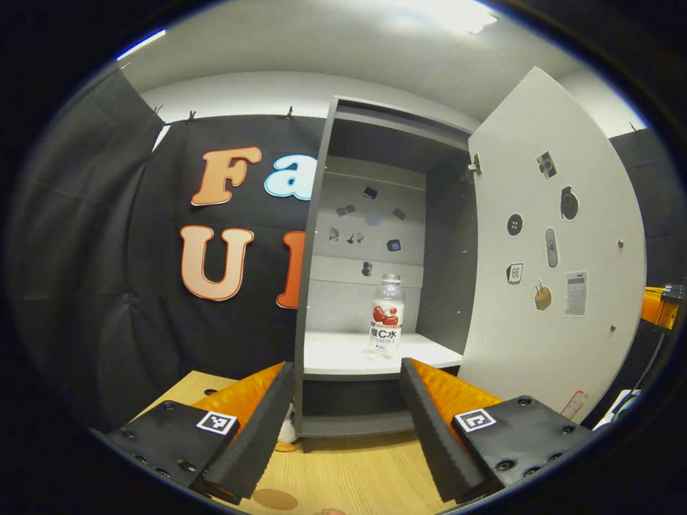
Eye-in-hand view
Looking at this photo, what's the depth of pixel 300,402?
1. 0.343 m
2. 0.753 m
1. 0.343 m
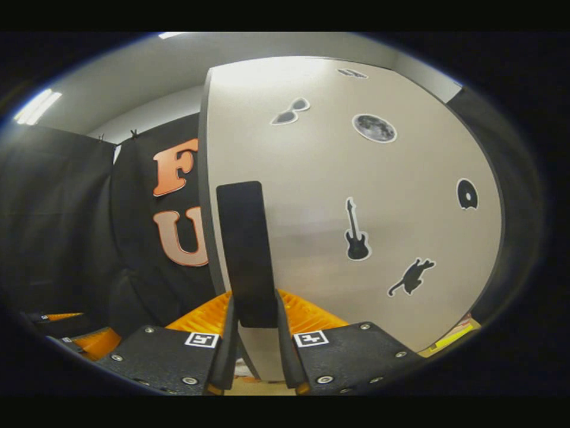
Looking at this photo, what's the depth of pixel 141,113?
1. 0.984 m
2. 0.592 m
1. 0.984 m
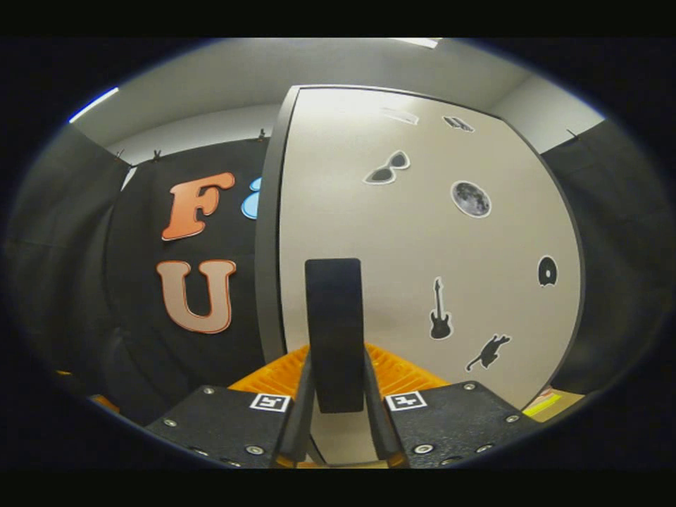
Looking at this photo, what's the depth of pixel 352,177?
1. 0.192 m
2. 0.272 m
1. 0.192 m
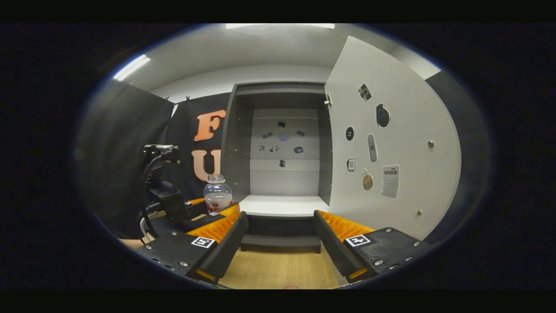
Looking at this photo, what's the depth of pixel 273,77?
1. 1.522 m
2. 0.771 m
1. 1.522 m
